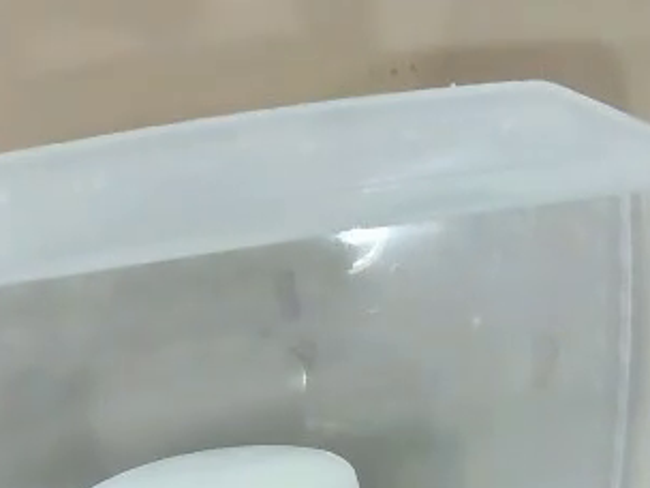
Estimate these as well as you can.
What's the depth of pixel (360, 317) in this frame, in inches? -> Pixel (360, 317) sits about 6 inches away.
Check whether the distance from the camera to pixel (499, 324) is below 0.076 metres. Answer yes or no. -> No.
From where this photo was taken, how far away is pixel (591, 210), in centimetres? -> Roughly 16 centimetres.
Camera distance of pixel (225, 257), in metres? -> Pixel (225, 257) sits about 0.15 metres away.
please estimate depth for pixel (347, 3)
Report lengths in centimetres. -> The camera is 14 centimetres from pixel (347, 3).
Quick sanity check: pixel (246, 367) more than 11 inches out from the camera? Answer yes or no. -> No.
